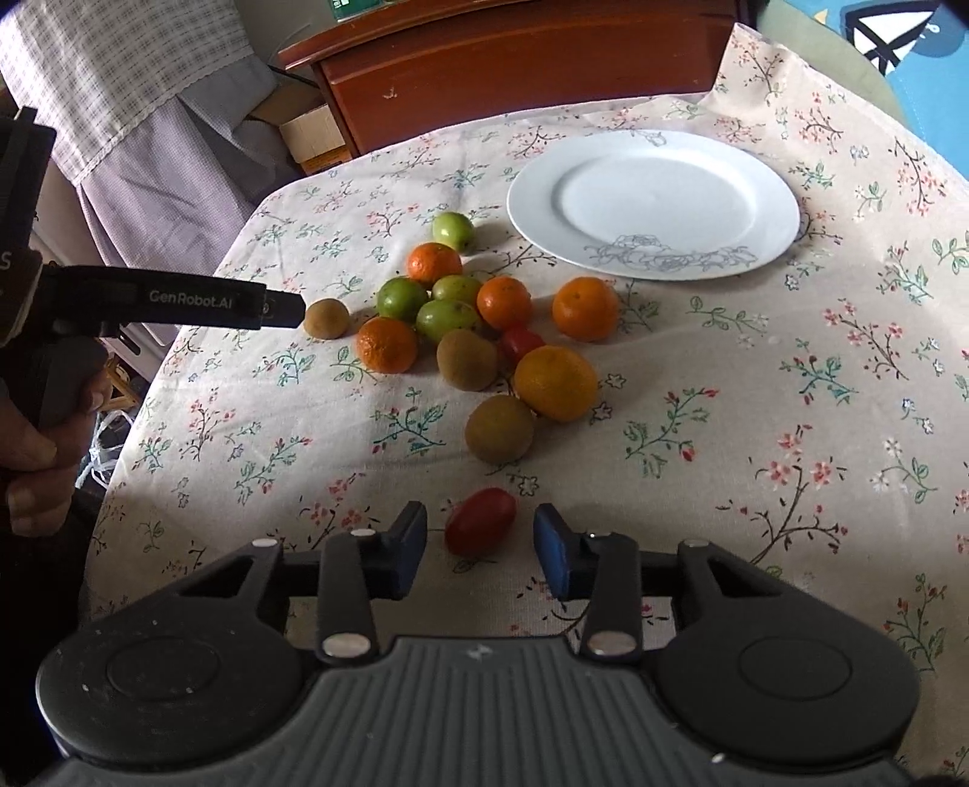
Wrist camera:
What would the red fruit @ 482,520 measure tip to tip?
~30 millimeters
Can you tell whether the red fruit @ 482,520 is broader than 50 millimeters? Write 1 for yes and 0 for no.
0
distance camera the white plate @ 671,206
~264 millimeters
